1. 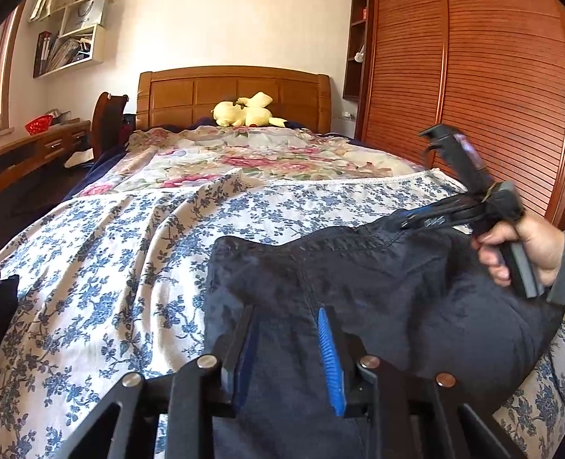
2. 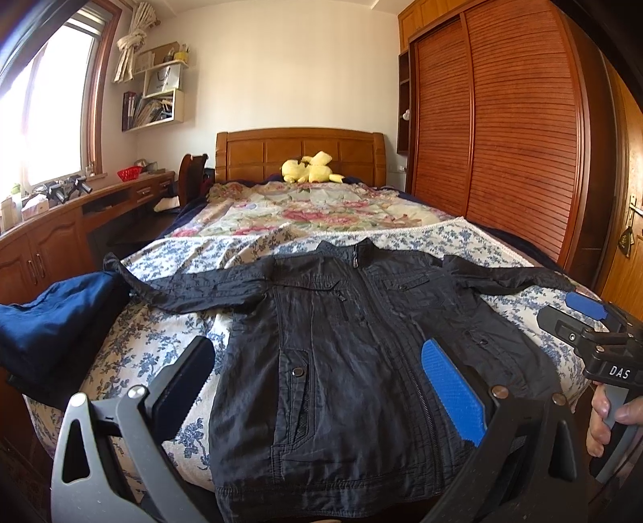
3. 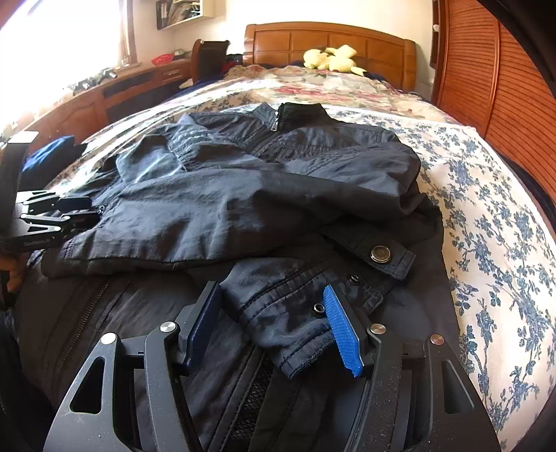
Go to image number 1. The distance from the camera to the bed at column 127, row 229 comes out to 413 mm.
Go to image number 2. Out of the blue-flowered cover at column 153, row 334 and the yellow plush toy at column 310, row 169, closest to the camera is the blue-flowered cover.
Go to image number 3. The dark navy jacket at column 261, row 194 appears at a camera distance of 141 mm.
